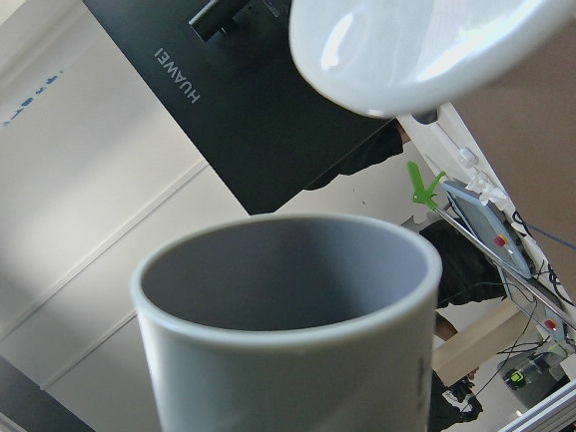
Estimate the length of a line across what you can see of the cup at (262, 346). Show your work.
True span: about 6.7 cm
Edge pixels: (144, 346), (430, 346)
Span in the image = 430 - 144 = 286 px
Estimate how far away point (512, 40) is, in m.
0.077
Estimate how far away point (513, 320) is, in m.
1.599
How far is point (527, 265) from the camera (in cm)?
122.0
